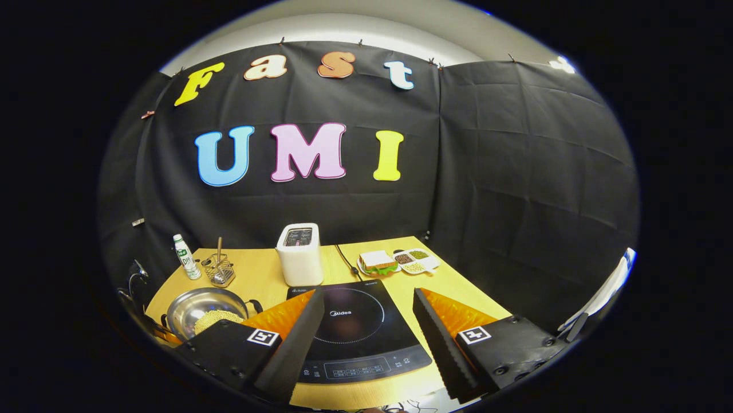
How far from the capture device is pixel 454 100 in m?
0.86

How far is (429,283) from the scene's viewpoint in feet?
1.73

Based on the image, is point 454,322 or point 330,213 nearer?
point 454,322

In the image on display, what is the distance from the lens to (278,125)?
0.71 meters

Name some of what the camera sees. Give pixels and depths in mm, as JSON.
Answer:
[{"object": "induction cooktop", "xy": [352, 324], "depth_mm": 328}]

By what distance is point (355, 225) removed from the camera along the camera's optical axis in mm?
995

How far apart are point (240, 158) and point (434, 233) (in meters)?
1.23

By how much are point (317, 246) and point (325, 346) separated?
324 mm

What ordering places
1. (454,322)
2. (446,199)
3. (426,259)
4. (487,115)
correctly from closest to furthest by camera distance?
1. (454,322)
2. (426,259)
3. (487,115)
4. (446,199)

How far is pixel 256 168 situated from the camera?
0.74m

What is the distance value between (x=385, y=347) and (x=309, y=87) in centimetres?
113.9

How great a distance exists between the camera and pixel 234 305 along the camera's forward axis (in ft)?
1.04

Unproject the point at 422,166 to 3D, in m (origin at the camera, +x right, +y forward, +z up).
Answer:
(0.323, 1.038, 0.310)

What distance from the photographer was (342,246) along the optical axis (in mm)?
817

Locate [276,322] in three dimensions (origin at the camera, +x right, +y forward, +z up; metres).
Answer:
(-0.057, 0.085, -0.078)

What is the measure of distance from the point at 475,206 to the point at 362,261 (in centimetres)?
71.1

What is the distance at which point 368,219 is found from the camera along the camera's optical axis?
1014mm
